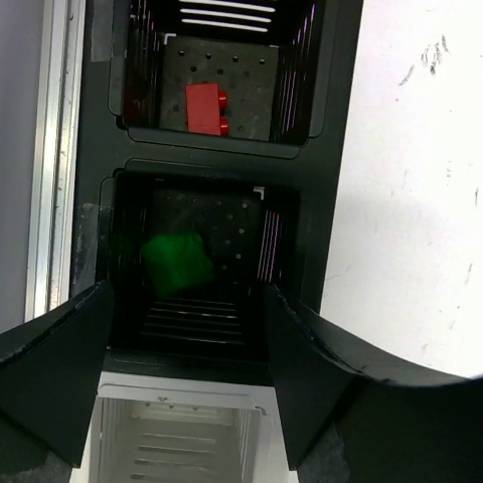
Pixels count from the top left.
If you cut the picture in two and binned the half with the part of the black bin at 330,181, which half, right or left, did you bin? Right.
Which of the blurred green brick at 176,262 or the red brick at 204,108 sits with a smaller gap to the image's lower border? The blurred green brick.
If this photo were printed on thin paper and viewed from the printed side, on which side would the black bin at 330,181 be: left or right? Right.
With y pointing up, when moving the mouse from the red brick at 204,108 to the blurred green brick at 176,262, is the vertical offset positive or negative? Negative.
